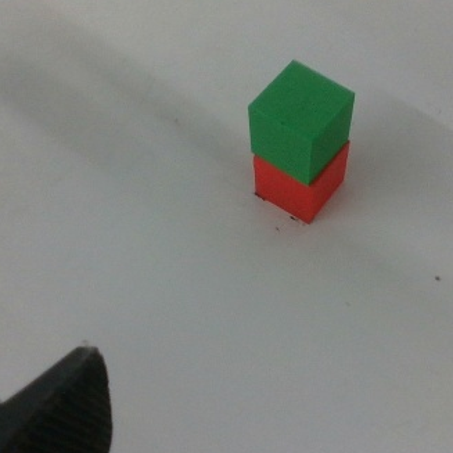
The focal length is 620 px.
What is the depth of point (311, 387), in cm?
41.7
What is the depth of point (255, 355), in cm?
42.7
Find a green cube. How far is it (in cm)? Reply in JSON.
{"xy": [302, 107], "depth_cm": 39.9}
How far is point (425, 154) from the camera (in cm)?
51.4
